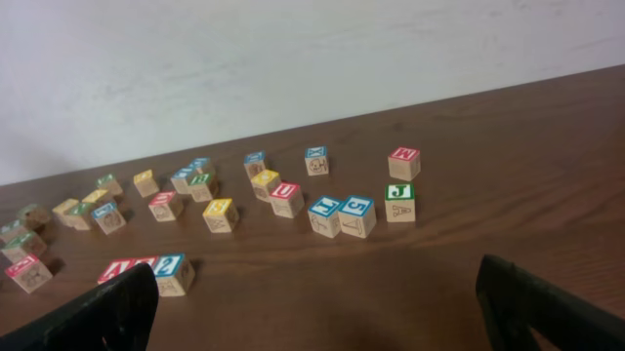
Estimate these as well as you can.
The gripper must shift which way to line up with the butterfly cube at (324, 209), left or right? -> right
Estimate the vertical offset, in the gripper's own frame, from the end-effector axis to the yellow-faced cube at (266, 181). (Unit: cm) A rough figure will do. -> 11 down
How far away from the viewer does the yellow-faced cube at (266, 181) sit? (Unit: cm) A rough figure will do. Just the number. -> 42
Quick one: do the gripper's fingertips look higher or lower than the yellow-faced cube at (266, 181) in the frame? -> lower
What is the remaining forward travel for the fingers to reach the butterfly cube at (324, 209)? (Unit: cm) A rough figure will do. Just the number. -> 22
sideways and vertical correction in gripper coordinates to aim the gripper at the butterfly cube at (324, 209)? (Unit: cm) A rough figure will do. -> 1 right, 11 down
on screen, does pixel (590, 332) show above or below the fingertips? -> below
